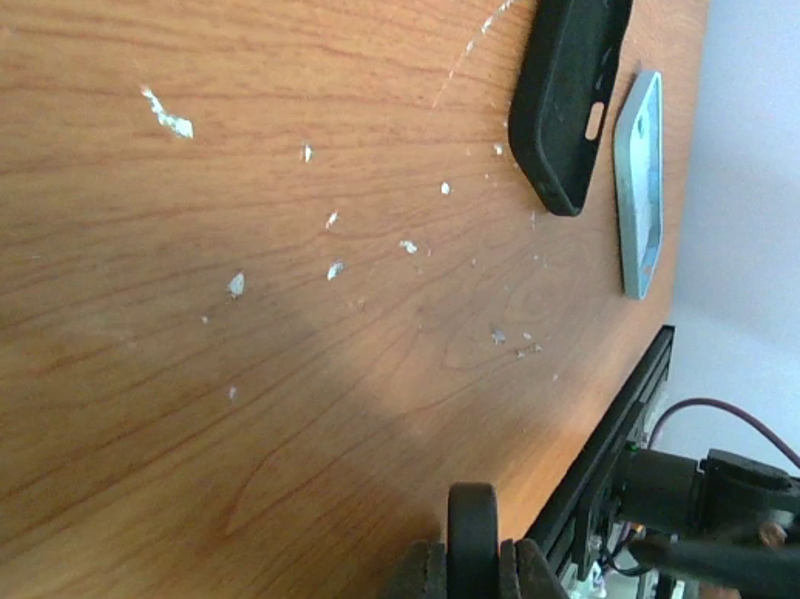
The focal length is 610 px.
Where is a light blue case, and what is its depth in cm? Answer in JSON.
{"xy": [646, 99], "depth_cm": 37.2}
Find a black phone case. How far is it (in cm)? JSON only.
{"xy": [567, 76], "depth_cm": 25.1}
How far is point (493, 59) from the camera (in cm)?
19.7
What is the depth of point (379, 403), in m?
0.170
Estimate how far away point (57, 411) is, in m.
0.089
